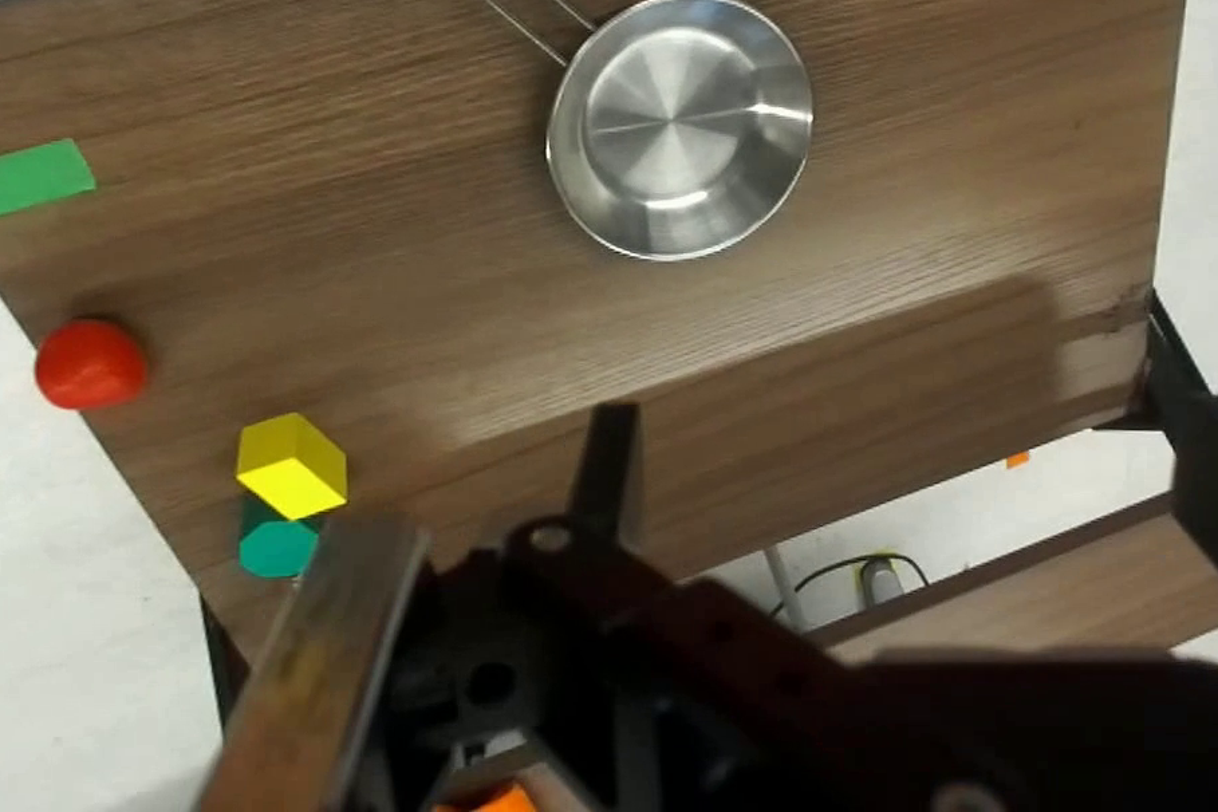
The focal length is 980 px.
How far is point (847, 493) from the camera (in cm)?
65.5
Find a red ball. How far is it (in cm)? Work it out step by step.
Pixel: (91, 365)
Edge pixels: (91, 318), (91, 410)
Size in the image = 410 - 318 = 92 px
Actual size: about 4.1 cm
Depth = focal length * actual size / size in the image = 980 * 4.1 / 92 = 43.7 cm
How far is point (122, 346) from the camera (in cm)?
44.5
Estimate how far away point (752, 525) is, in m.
0.642
